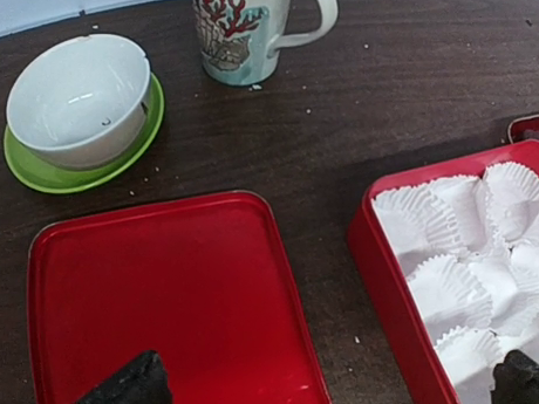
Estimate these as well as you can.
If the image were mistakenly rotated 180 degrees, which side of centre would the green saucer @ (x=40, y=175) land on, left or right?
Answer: Right
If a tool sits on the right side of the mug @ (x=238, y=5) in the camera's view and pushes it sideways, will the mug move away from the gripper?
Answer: Yes
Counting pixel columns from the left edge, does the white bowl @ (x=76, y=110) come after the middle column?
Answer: No
